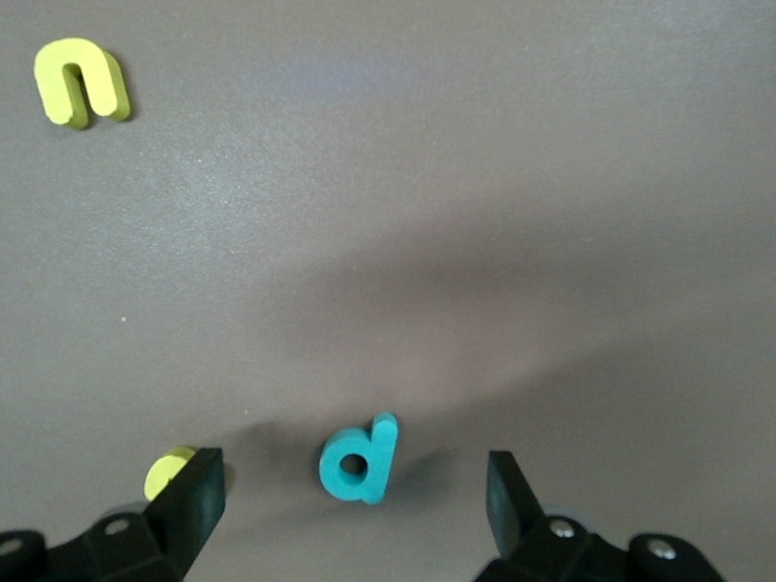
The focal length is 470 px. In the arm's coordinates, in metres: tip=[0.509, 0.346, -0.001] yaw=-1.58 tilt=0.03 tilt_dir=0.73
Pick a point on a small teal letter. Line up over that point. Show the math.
Small teal letter: at (365, 485)
Going straight down, the gripper lands at: (360, 463)
Offset right in the picture ≈ 0.002 m
Offset up in the picture ≈ -0.009 m
Picture right, in the arm's axes = (cos(yaw), sin(yaw)) = (cos(-1.58), sin(-1.58)) = (-0.009, -1.000)
Picture up, in the arm's axes = (-sin(yaw), cos(yaw)) = (1.000, -0.009)
Move = offset right × picture right + offset up × picture up = 0.002 × (-0.009, -1.000) + (-0.009) × (1.000, -0.009) = (-0.009, -0.002) m
Target = tip + move = (0.509, 0.346) + (-0.009, -0.002) = (0.500, 0.344) m
Length of the move = √((-0.009)² + (-0.002)²) = 0.009 m
Already lined up (within 0.02 m)? 0.009 < 0.02, so yes
